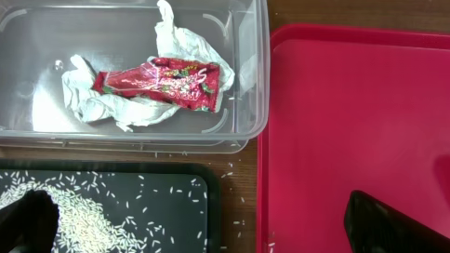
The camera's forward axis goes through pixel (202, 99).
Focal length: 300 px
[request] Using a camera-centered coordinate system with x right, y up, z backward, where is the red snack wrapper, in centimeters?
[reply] [-2.5, 2.1, -32.1]
